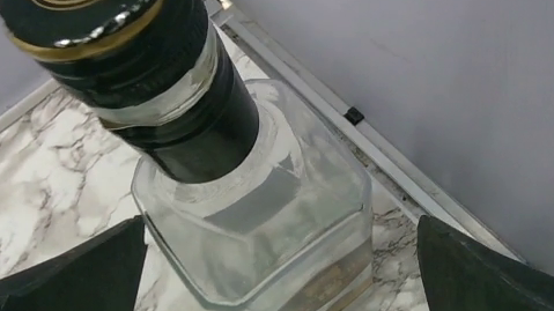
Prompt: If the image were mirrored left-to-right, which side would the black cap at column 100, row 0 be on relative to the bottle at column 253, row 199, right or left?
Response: right

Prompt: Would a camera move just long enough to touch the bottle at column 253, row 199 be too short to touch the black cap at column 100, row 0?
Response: no

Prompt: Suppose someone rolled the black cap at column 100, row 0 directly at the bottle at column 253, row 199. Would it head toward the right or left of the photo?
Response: right

